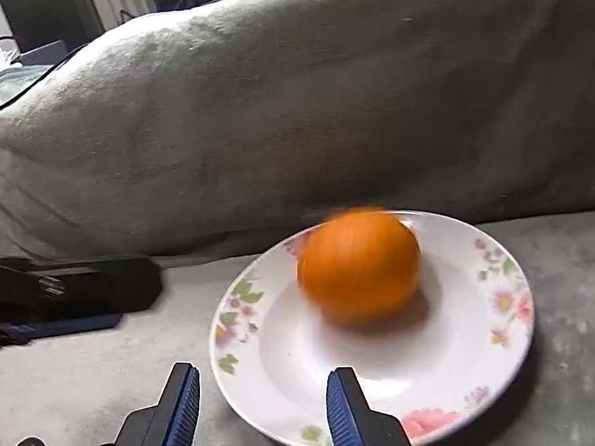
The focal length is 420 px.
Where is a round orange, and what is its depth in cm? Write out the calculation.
Position in the image: (359, 263)
Endpoints: (319, 307), (404, 225)
Apparent size = sqrt((404 - 319)**2 + (307 - 225)**2) = 118 px
Physical size ~ 6.4 cm
Depth = focal length * physical size / apparent size = 420 * 6.4 / 118 = 22.8 cm
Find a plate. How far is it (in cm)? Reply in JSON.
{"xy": [439, 362], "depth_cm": 20.5}
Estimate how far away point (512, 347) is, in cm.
17.0
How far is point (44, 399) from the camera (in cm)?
28.2
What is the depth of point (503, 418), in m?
0.170
